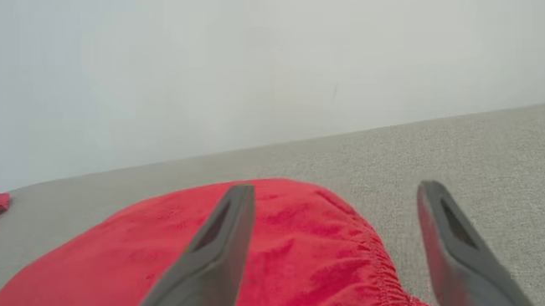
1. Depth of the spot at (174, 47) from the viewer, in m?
~0.687 meters
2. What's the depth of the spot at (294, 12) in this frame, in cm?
~60.7 centimeters
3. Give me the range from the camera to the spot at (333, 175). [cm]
~37.9 centimeters
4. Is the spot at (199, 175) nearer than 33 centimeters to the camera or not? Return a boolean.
false
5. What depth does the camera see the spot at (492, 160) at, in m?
~0.317 meters
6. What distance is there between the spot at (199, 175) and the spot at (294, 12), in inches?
~11.2 inches
